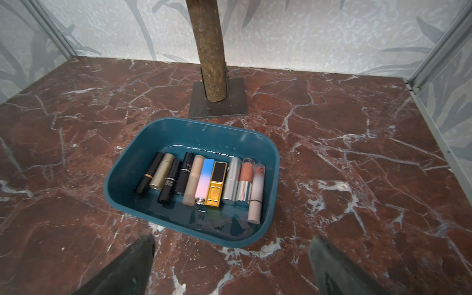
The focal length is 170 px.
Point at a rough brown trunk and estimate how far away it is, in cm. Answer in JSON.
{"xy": [200, 26], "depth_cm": 29.5}
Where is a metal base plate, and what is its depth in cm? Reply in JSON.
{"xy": [233, 106], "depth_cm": 41.2}
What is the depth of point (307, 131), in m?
0.353
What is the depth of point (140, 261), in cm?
8.2
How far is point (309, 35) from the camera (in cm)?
44.8
